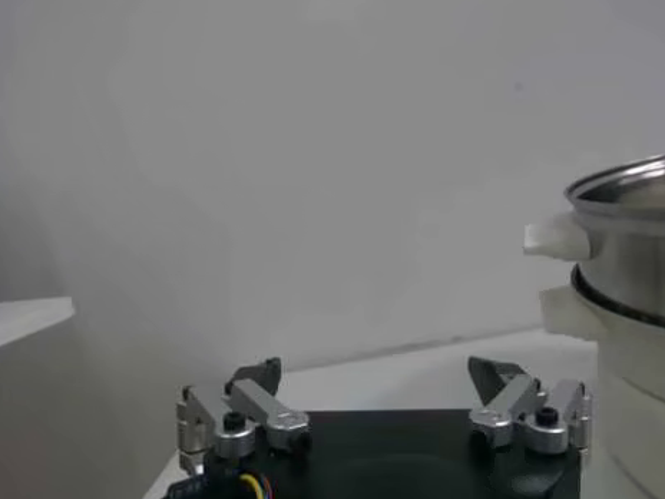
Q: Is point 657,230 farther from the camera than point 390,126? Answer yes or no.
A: no
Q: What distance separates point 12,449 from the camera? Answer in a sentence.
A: From the look of it, point 12,449 is 0.807 meters from the camera.
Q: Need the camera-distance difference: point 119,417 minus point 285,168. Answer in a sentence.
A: The depth of point 119,417 exceeds that of point 285,168 by 0.126 meters.
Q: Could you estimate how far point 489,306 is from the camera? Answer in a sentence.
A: The camera sees point 489,306 at a depth of 0.649 meters.
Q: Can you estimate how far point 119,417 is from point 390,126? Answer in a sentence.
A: Measured in 3D, the distance from point 390,126 to point 119,417 is 0.622 meters.
